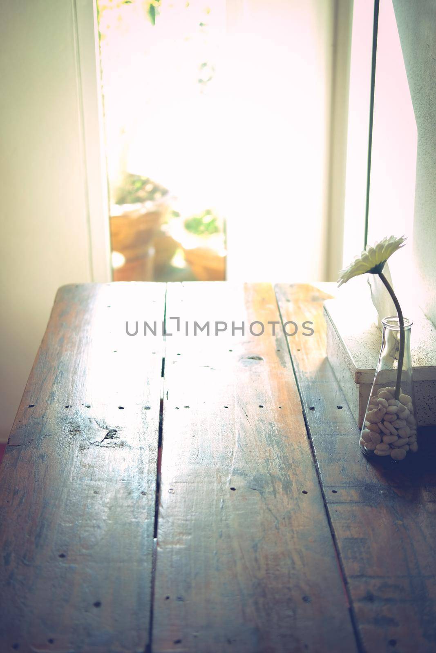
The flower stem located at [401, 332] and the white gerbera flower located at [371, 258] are 86 millimeters apart.
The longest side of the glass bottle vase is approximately 156 millimeters.
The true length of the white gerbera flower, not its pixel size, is 88 millimeters.
